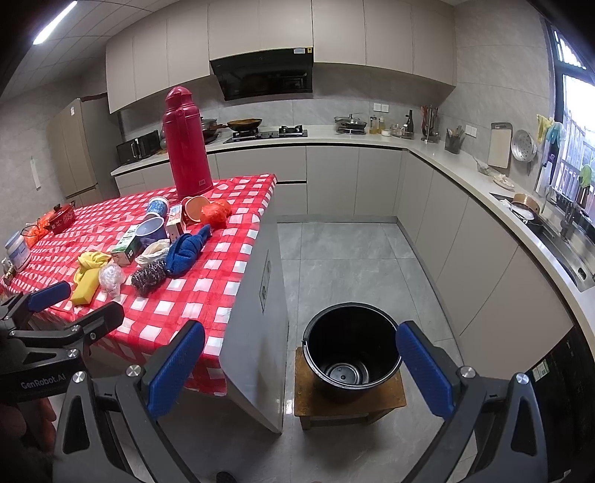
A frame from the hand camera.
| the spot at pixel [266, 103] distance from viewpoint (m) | 1.90 |
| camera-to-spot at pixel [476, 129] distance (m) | 1.25 |
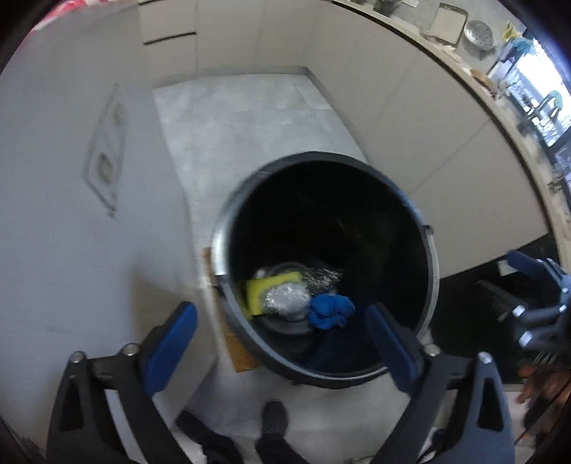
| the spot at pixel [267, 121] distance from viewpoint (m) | 1.15 |
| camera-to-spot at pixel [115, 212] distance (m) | 0.21 |
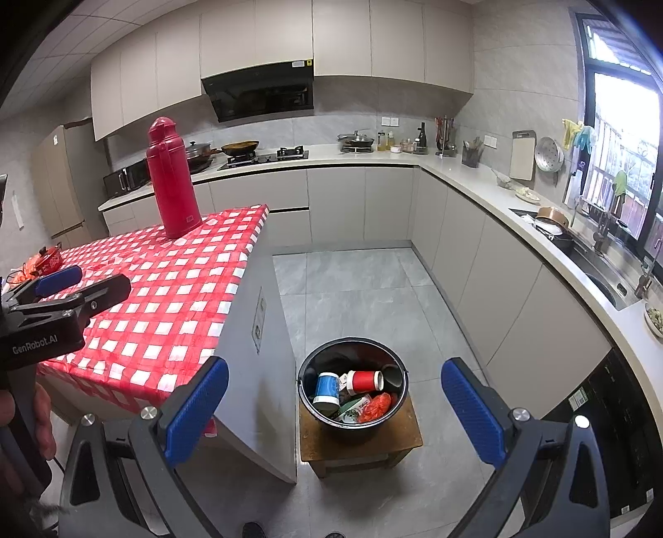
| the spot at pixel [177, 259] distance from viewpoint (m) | 0.58 |
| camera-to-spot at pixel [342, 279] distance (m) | 1.92 |
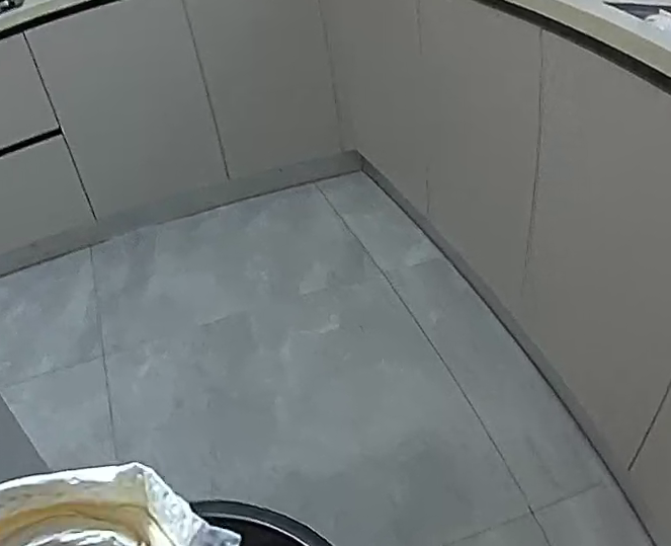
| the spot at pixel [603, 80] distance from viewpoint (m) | 0.89 |
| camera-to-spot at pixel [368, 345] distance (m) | 1.50 |
